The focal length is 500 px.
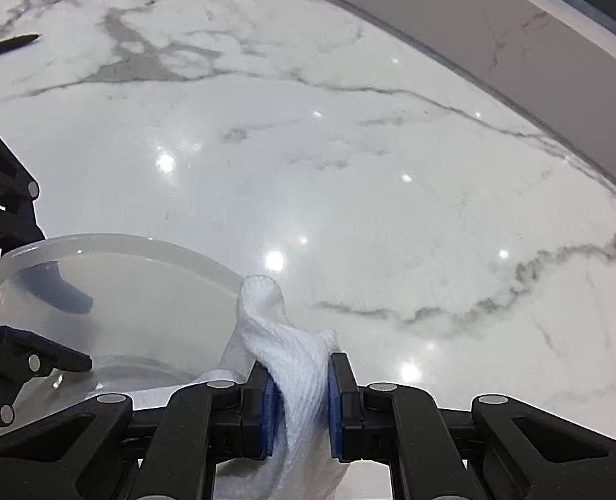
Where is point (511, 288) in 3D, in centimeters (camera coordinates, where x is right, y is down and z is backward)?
(14.0, 2.7, -32.6)

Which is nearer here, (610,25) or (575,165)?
(575,165)

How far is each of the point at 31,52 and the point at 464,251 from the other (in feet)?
1.322

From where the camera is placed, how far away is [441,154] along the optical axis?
40.3 cm

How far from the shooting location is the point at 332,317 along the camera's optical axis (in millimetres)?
282

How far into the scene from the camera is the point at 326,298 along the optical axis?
290 mm

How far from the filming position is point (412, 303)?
30.1 cm

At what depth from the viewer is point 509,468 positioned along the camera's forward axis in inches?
2.69

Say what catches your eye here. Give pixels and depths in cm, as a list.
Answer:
- white cloth [295,363]: 12.6 cm
- white marble counter [375,141]: 39.4 cm

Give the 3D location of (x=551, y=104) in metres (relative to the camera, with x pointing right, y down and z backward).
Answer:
(0.687, -0.409, -1.265)

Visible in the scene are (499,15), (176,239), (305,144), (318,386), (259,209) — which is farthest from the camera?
(499,15)

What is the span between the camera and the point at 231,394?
0.342 feet

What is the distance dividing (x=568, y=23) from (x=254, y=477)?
1402 millimetres

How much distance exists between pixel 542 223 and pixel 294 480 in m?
0.339

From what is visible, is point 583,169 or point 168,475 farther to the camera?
point 583,169

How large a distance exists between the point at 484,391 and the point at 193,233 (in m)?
0.195

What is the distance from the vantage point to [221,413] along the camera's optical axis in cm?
10.0

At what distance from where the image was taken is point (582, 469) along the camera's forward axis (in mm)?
61
